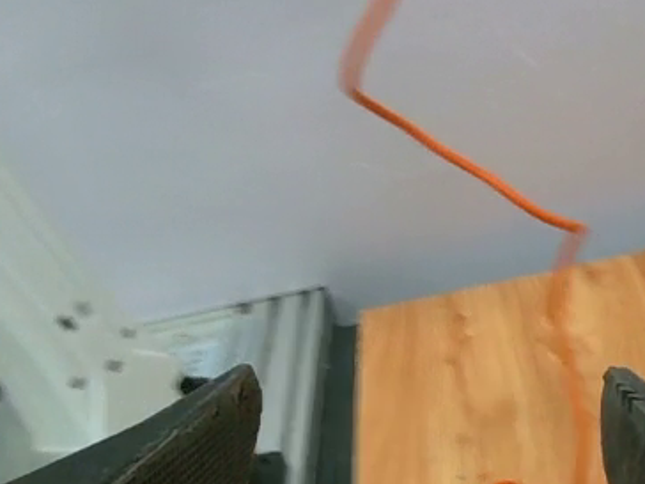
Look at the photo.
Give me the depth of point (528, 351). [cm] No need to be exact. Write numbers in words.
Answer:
fifty-seven centimetres
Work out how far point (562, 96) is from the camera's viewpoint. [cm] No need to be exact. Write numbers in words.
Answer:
sixty-two centimetres
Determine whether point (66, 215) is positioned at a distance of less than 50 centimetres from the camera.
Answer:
no
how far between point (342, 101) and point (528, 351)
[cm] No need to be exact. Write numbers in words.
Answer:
twenty-five centimetres
